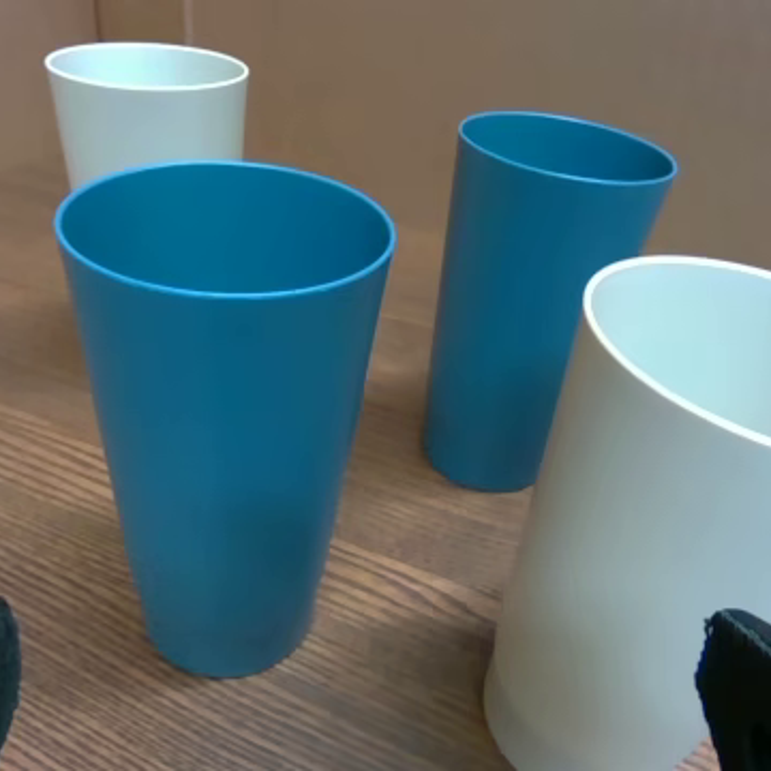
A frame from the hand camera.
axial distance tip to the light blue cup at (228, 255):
16 cm
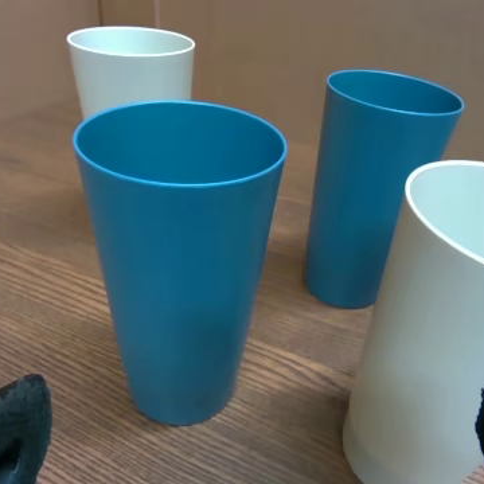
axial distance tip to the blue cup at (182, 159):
16 cm
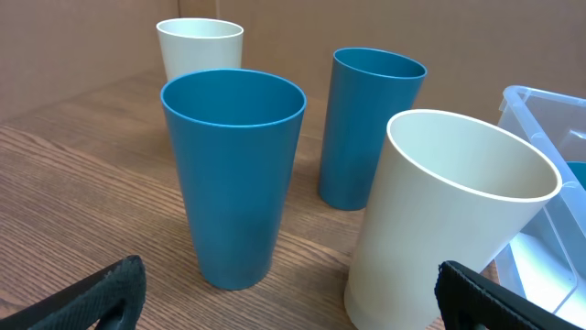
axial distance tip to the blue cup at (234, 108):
16 cm
